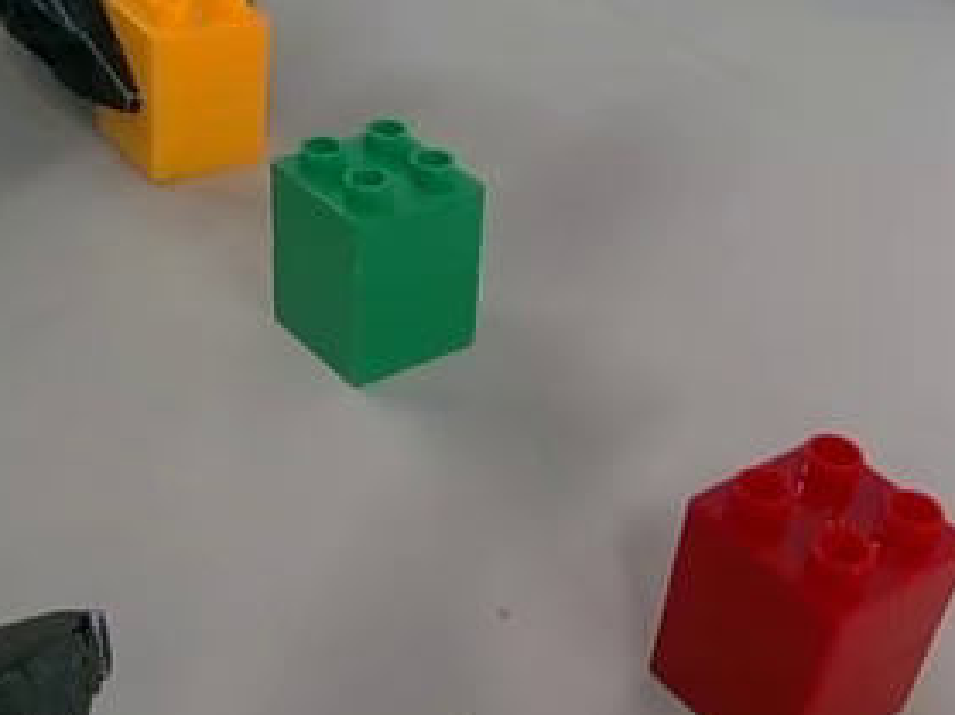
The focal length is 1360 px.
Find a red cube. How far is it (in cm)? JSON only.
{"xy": [806, 603], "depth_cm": 19.4}
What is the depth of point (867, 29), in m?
0.462
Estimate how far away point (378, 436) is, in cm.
27.0
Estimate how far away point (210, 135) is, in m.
0.334
